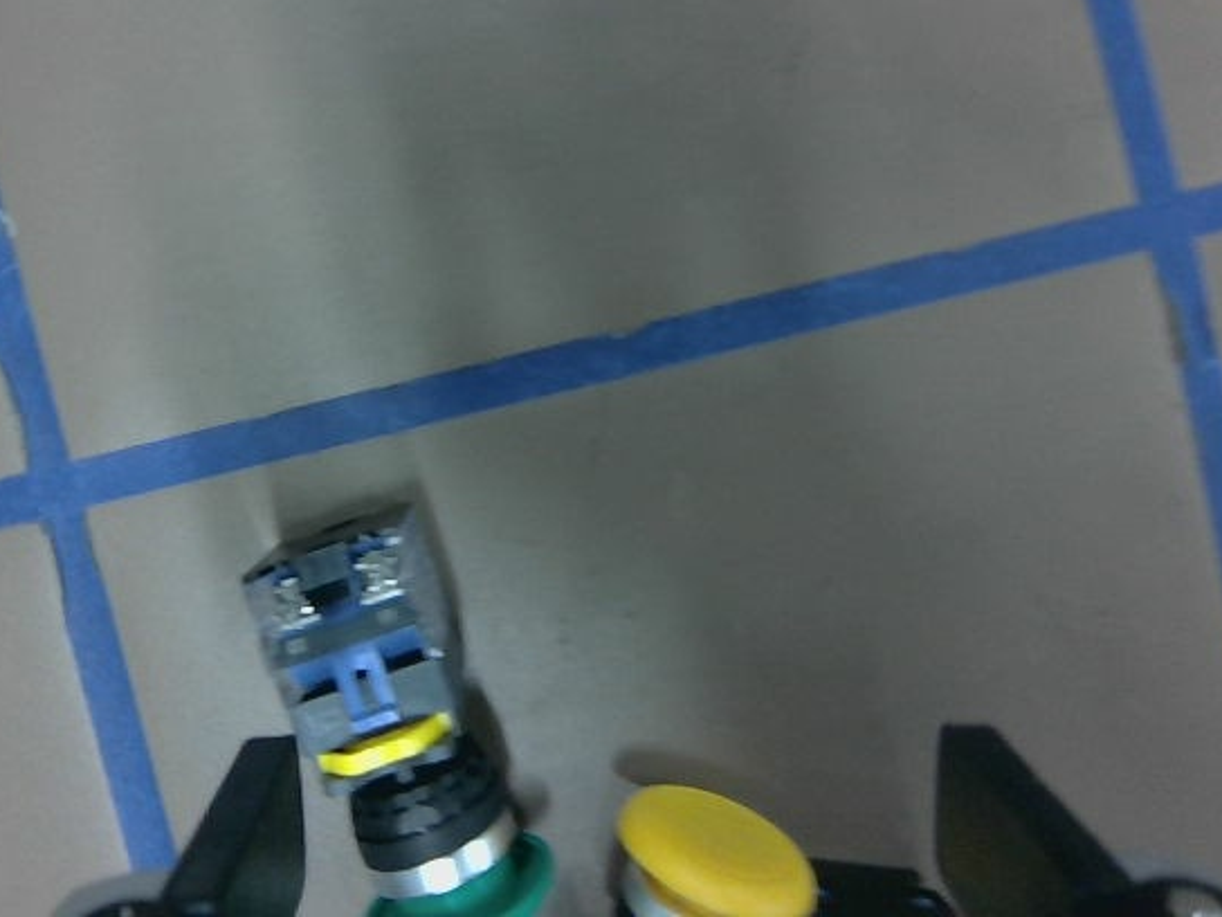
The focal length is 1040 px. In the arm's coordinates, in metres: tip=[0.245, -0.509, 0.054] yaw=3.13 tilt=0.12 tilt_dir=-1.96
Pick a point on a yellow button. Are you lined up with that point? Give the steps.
Yellow button: pixel (719, 861)
Going straight down, the gripper lands at: (578, 653)
Offset right in the image ≈ 0.023 m
Offset up in the image ≈ -0.033 m
Image right, in the arm's axes = (cos(yaw), sin(yaw)) = (cos(3.13), sin(3.13)) = (-1.000, 0.012)
Image up, in the arm's axes = (-sin(yaw), cos(yaw)) = (-0.012, -1.000)
Move = offset right · image right + offset up · image up = 0.023 · (-1.000, 0.012) + (-0.033) · (-0.012, -1.000) = (-0.023, 0.033) m
New position = tip + move = (0.245, -0.509) + (-0.023, 0.033) = (0.222, -0.476) m
Distance to move = √((-0.023)² + 0.033²) = 0.040 m
Lined up (within 0.02 m)? 0.040 ≥ 0.02, so no
